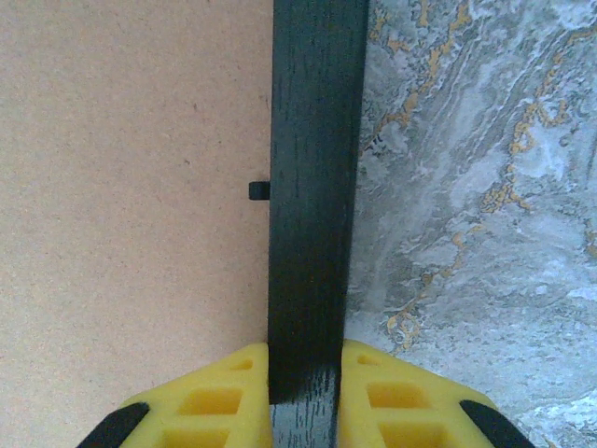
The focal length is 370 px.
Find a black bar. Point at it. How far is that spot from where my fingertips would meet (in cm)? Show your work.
Where the fingertips would meet: at (303, 362), depth ≈ 9.3 cm
Black bar: at (320, 35), depth ≈ 7.2 cm
Forward = object depth - fingertip depth = 7.2 - 9.3 = -2.1 cm
Right of the fingertips ≈ 0.3 cm
Down from the fingertips ≈ -7.3 cm
Total distance = sqrt(forward^2 + right^2 + down^2) = sqrt((-2.1)^2 + 0.3^2 + (-7.3)^2) = 7.6 cm
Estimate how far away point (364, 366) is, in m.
0.077
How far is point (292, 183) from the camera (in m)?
0.079
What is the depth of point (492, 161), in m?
0.093
